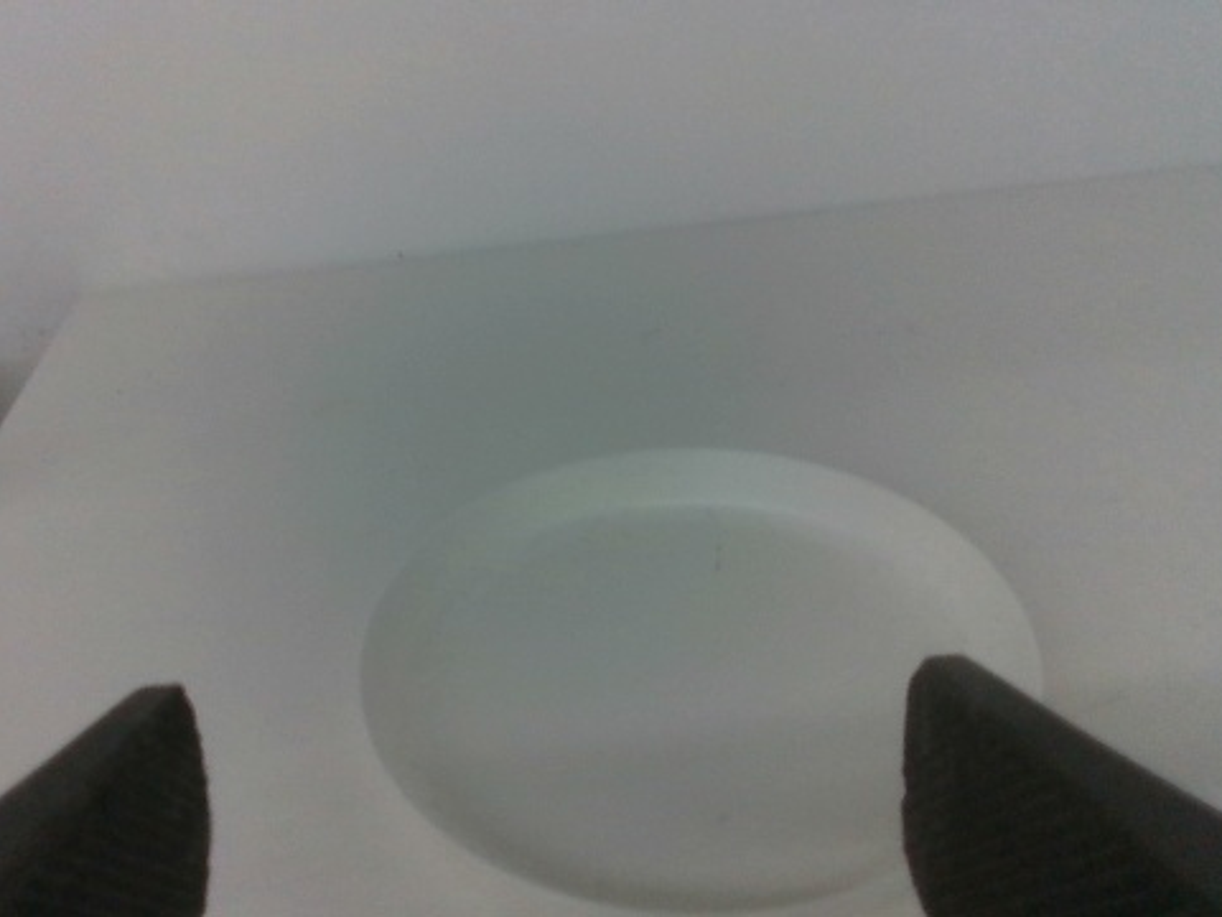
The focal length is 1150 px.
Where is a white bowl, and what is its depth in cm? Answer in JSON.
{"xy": [548, 694], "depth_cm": 33.7}
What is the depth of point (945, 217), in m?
0.627
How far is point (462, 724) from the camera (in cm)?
32.9
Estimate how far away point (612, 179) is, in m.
0.598
